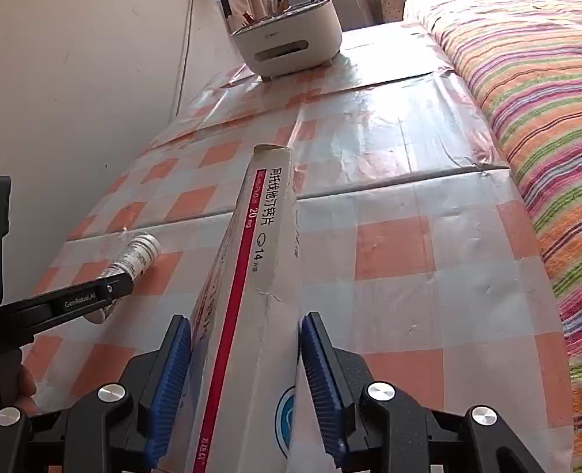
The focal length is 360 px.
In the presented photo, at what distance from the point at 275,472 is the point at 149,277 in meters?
0.278

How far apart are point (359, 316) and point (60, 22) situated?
0.917 metres

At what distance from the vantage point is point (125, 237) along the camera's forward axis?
0.403 meters

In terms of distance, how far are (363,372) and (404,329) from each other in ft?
0.393

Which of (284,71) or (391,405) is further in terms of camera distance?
(284,71)

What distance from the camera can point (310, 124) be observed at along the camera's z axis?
17.40 inches

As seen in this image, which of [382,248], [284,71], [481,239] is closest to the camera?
[481,239]

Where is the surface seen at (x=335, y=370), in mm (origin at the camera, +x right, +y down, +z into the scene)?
(12, 35, 89)

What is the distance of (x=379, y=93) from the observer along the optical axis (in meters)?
0.444

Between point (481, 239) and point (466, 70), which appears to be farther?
point (466, 70)

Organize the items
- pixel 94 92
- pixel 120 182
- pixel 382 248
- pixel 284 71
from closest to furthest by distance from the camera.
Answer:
pixel 382 248, pixel 120 182, pixel 284 71, pixel 94 92

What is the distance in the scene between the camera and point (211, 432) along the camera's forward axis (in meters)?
0.084

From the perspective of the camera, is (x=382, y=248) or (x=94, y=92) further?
(x=94, y=92)

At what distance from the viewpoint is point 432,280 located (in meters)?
0.215

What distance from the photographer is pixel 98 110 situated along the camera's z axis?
741 millimetres

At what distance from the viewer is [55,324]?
6.23 inches

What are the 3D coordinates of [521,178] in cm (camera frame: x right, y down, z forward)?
(22.8, -5.6, 29.2)

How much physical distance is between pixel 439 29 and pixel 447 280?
28.59 inches

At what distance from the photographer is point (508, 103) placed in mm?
350

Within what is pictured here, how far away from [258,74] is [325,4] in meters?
0.198

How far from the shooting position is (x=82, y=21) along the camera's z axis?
0.676 metres

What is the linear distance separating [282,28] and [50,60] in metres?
0.533

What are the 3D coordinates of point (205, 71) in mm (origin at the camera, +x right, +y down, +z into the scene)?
(-298, -607, 1171)
